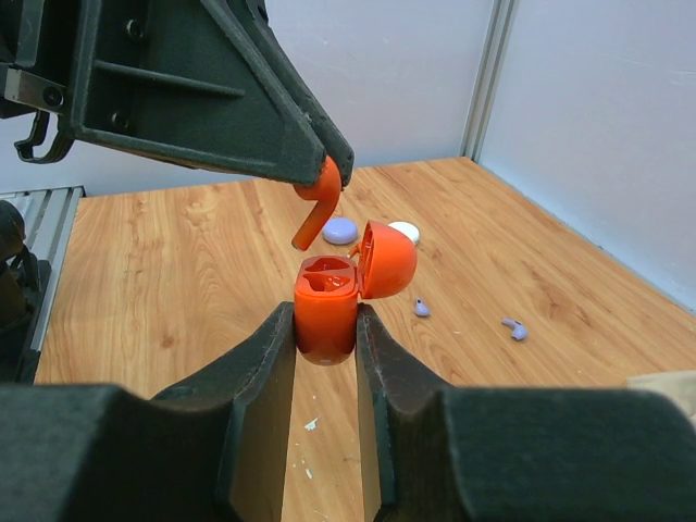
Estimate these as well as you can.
The camera sees the surface at <369, 115> at a depth of 77.6 cm.
In camera coordinates, the surface at <654, 463> has a depth of 3.1 cm.
In this photo, of the surface at <538, 53> and the surface at <337, 383>, the more distant one is the surface at <538, 53>.
The range from the camera to the surface at <351, 499> is 31.3 cm.
Of the surface at <47, 338> and the surface at <607, 432>, the one nearer the lens is the surface at <607, 432>.
The segment joining the surface at <337, 383> and the surface at <47, 338> has a length of 29.5 cm.
